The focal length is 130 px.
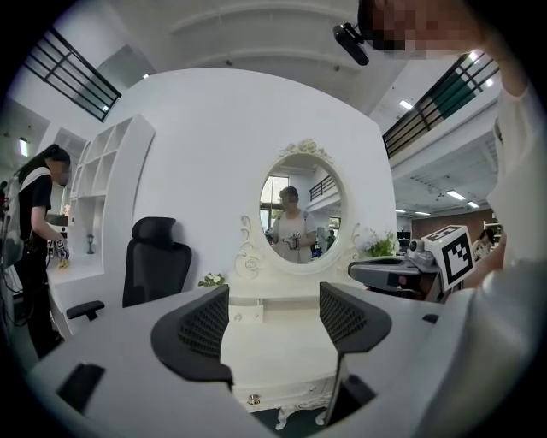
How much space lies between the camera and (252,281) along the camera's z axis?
0.58 meters

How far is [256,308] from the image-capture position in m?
0.40

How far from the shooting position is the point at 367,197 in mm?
672

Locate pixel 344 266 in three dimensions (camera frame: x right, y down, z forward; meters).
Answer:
(0.376, 0.254, 0.607)

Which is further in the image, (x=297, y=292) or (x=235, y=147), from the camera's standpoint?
(x=235, y=147)

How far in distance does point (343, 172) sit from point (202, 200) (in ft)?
2.77

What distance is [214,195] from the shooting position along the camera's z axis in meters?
0.72

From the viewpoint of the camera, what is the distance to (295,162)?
689 mm

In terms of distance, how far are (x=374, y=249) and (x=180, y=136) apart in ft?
4.87

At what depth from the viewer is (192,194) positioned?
722mm

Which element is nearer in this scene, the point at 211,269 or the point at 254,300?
the point at 254,300

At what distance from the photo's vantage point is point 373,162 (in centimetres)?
71.6

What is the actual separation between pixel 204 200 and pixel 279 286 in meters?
0.64

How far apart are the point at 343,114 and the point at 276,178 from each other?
0.78 meters

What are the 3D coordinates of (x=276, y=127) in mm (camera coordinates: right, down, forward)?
(24, -577, 713)

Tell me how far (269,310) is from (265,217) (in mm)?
434

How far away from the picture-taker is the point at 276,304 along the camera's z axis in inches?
20.60

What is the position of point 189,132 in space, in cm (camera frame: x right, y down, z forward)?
(-63.2, -65.5, 76.8)

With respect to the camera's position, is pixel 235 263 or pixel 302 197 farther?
pixel 302 197

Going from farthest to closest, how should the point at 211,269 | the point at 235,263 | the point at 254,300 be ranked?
the point at 211,269
the point at 235,263
the point at 254,300

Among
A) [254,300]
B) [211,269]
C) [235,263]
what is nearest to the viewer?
[254,300]

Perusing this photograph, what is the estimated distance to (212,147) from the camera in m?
0.75

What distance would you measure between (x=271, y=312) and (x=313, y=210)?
21.92 inches
